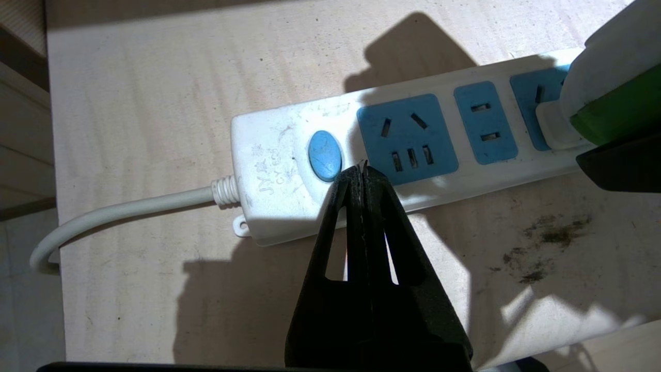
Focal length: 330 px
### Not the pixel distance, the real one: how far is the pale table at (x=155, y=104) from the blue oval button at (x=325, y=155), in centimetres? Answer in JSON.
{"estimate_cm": 10.0}

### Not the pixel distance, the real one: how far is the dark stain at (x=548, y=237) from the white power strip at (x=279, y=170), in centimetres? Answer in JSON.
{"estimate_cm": 14.0}

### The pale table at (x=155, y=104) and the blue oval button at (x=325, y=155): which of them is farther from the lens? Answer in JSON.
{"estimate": "pale table"}

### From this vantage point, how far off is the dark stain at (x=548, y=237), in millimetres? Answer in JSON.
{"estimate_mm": 170}

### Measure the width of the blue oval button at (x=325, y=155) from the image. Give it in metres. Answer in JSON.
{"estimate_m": 0.014}

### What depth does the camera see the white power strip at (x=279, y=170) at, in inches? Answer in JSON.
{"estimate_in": 5.6}

